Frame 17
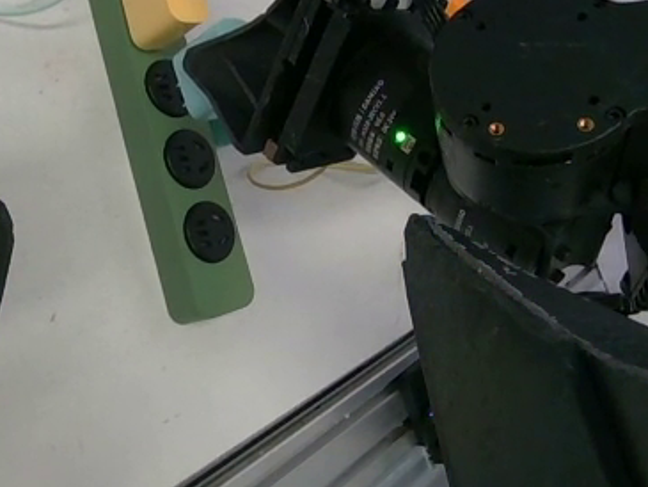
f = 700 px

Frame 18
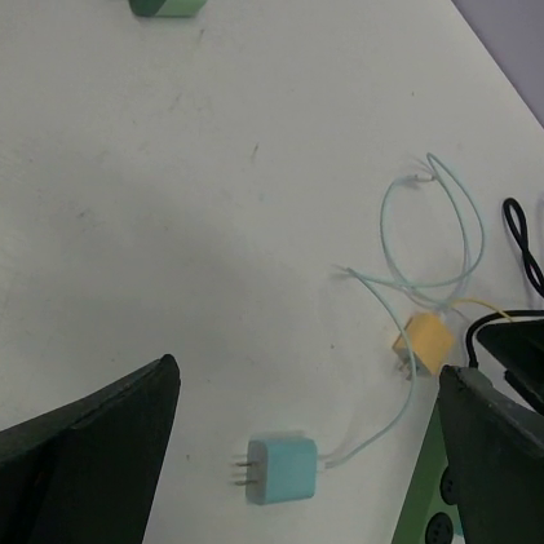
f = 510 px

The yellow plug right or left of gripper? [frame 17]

left

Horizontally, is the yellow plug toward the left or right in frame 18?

right

